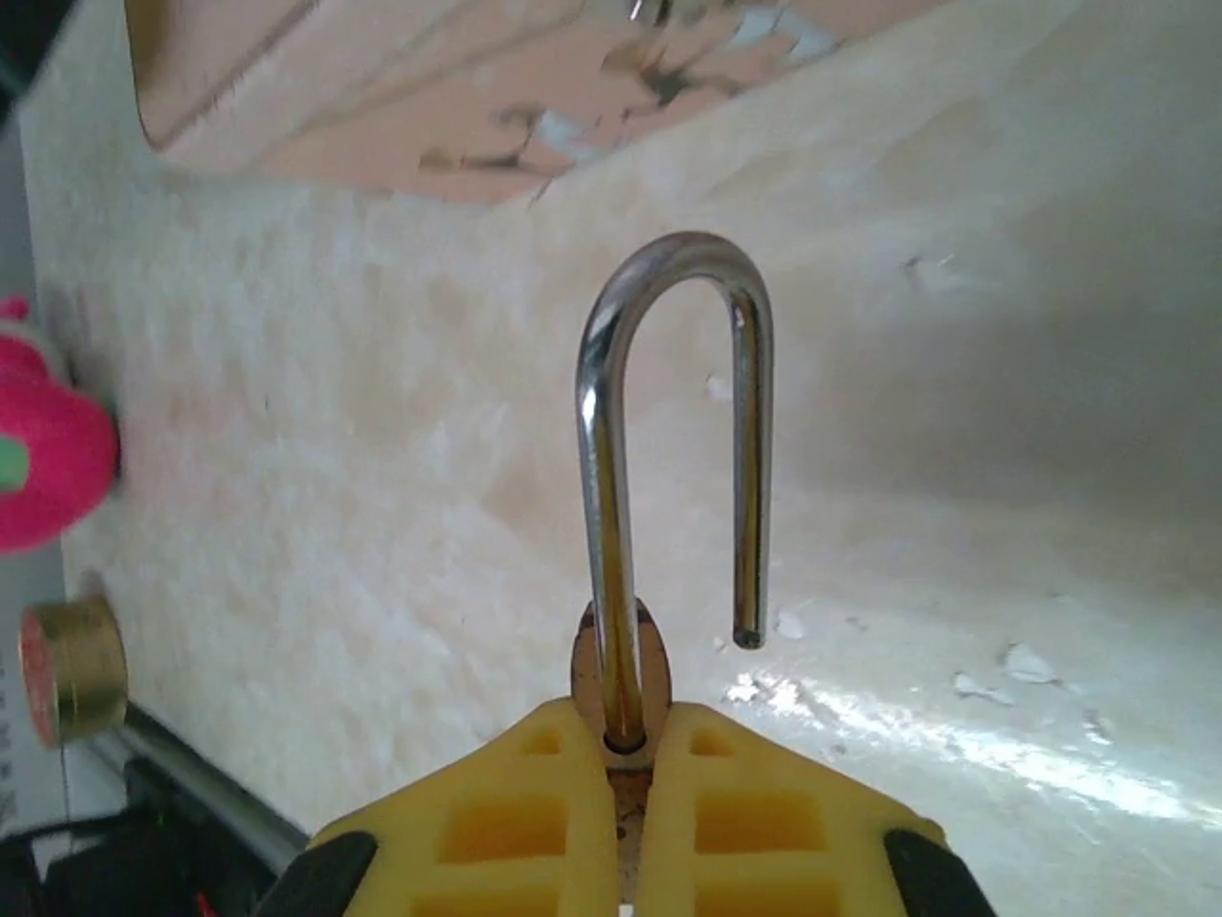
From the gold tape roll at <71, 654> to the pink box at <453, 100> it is 19.9in.
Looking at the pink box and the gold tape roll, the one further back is the gold tape roll.
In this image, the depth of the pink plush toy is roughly 17.0in.
